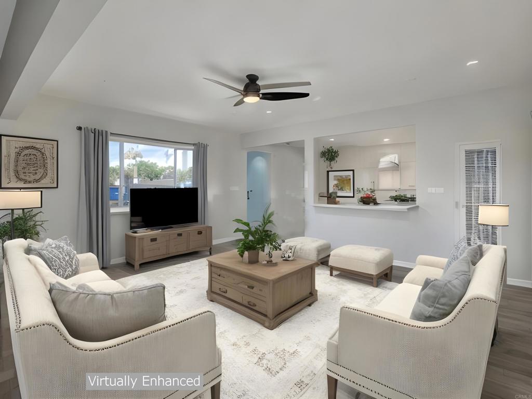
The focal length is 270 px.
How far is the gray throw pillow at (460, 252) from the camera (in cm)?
219.1
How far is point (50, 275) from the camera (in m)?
1.746
